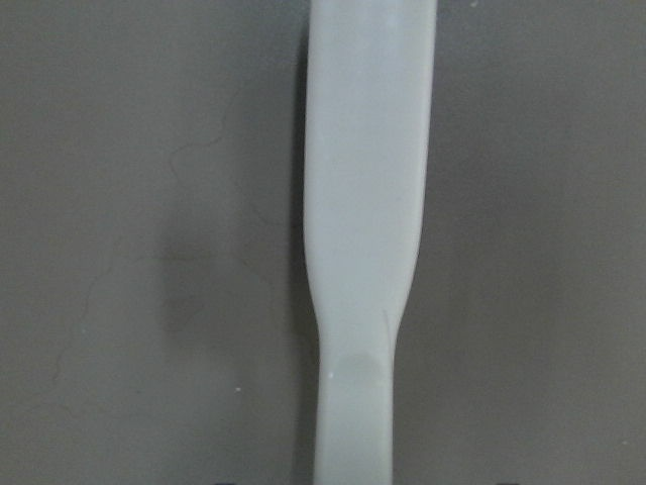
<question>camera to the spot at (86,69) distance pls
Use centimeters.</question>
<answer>19.7 cm</answer>
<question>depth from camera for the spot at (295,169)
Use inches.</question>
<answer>7.9 in</answer>
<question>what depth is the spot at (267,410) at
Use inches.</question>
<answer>8.2 in</answer>
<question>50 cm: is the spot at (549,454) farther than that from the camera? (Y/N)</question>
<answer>N</answer>
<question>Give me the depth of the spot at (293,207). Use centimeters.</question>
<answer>20.2 cm</answer>
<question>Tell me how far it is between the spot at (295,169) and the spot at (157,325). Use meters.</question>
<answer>0.091 m</answer>
